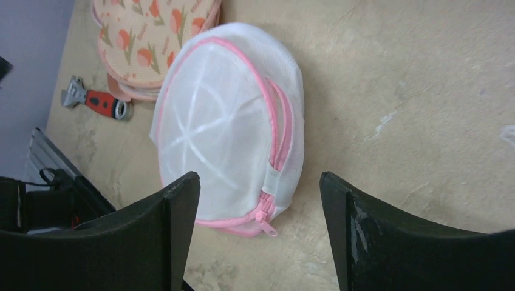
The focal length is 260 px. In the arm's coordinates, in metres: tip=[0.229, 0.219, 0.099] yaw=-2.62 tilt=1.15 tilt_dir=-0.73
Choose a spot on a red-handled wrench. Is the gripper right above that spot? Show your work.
Red-handled wrench: pixel (106, 105)
Where the gripper would land: (320, 180)
Gap right in the image ~ -0.332 m
Gap up in the image ~ 0.121 m
Image right, in the arm's axes = (cos(yaw), sin(yaw)) = (cos(-2.62), sin(-2.62)) = (-0.867, -0.498)
Image up, in the arm's axes = (-sin(yaw), cos(yaw)) = (0.498, -0.867)
Move = gap right * image right + gap up * image up = -0.332 * (-0.867, -0.498) + 0.121 * (0.498, -0.867) = (0.348, 0.060) m
Target = tip + move = (0.229, 0.219) + (0.348, 0.060) = (0.577, 0.279) m
Length of the move = sqrt(0.348**2 + 0.060**2) = 0.353 m
Lined up (within 0.02 m)? 0.353 >= 0.02, so no
